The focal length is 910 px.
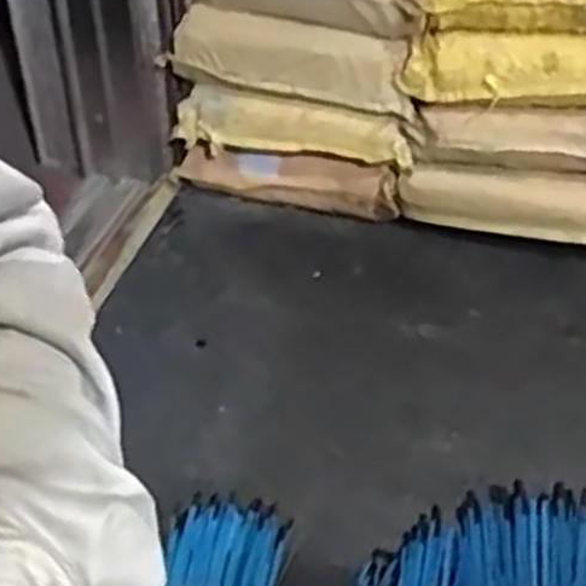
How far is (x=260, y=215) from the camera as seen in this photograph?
5.483ft

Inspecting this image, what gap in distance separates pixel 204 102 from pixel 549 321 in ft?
2.264

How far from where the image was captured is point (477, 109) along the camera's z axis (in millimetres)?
1469

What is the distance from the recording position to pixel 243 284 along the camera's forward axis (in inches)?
60.63

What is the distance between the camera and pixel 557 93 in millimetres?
1426

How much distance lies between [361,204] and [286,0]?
377 mm

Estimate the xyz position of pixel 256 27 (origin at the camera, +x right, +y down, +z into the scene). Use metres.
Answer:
(-0.059, -0.437, 1.490)

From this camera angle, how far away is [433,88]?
4.827 feet

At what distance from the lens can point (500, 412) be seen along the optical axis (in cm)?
131.6

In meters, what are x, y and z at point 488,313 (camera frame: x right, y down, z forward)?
(0.313, 0.033, 1.433)

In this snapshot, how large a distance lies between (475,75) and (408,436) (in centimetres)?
58.9

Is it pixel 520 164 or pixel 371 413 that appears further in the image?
pixel 520 164

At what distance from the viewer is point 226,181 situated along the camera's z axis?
1.676 metres

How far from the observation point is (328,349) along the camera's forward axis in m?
1.433

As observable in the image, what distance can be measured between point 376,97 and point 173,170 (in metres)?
0.404

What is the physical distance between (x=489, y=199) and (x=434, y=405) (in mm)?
398

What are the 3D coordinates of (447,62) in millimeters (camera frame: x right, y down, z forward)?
(250, -373, 1440)

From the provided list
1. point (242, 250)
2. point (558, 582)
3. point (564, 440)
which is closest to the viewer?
point (558, 582)

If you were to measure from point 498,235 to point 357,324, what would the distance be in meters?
0.308

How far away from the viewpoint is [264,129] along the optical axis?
1567 millimetres

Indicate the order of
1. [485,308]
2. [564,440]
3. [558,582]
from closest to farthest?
[558,582] → [564,440] → [485,308]

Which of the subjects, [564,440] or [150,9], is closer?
[564,440]

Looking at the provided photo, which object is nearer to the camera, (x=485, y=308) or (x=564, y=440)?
(x=564, y=440)
